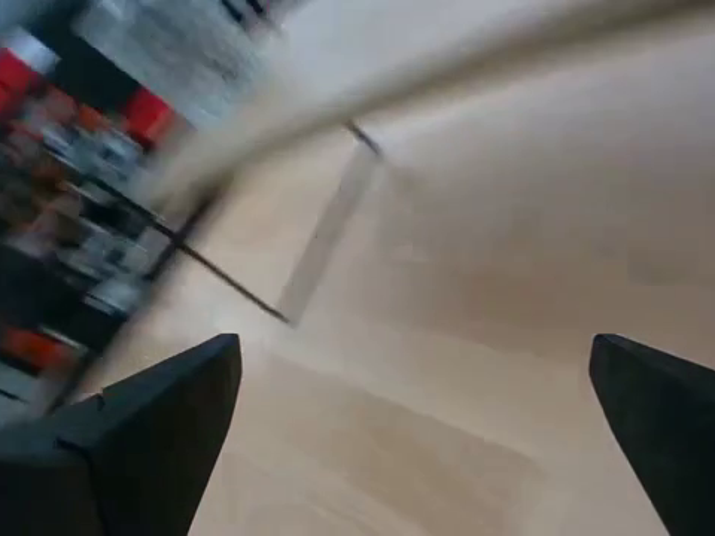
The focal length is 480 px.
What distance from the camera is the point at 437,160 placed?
1.271 feet

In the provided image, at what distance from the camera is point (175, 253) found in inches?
26.32

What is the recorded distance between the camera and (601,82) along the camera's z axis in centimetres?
31.5

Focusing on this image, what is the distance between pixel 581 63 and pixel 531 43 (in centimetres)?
6.7

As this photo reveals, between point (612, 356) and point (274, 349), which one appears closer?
point (612, 356)

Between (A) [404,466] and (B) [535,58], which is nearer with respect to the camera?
(A) [404,466]

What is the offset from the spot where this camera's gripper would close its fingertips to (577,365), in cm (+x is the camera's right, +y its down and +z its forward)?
(8.7, 2.5, 10.7)

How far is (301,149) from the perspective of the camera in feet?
1.951

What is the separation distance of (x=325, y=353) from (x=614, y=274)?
190 millimetres

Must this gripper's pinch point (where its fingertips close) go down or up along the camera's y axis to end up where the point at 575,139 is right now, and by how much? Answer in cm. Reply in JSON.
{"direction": "up", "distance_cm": 10.0}

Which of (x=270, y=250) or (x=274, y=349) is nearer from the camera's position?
(x=274, y=349)

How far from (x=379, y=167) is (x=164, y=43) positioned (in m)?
0.199

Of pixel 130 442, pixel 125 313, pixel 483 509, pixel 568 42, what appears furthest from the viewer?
pixel 125 313

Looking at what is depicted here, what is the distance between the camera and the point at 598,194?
26.4 centimetres

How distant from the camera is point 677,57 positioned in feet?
0.934

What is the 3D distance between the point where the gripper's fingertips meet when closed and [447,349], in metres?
0.167

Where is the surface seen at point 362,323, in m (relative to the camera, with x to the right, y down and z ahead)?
(0.004, 0.038, 0.329)

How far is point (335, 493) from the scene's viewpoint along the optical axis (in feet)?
0.855

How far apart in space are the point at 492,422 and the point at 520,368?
0.030 meters

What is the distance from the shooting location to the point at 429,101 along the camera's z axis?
17.77 inches

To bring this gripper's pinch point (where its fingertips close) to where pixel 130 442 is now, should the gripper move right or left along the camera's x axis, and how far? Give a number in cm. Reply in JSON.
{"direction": "left", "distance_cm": 4.5}

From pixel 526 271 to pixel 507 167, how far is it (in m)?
0.094

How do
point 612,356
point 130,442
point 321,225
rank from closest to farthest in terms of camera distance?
point 130,442, point 612,356, point 321,225

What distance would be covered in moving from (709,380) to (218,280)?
1.627 feet

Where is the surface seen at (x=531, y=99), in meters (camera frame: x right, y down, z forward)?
(0.129, -0.125, 0.354)

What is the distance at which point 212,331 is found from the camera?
465mm

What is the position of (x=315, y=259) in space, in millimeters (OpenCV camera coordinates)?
(-37, -7, 420)
